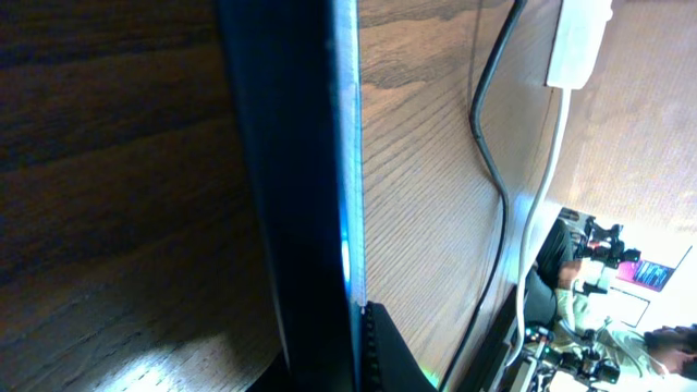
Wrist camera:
how far away is point (648,279) from the camera in this shot
Tell me briefly. Answer: Depth: 241.5 cm.
Point (400,271) closer than point (180,185)? Answer: no
Let me check the distance from point (648,279) to point (405,243). Answer in a sentence. Answer: My estimate is 307.5 cm.
Nearer to camera: point (681,314), or point (405,243)? Tell me briefly. Answer: Going with point (405,243).
Find how much deeper point (642,262) is than point (426,242) in this image. Answer in a sentence. Answer: Point (642,262) is farther by 219.1 cm.
